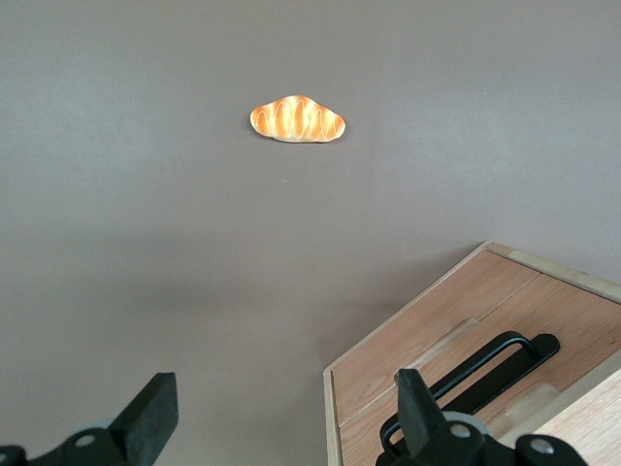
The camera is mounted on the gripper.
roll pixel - [296, 118]
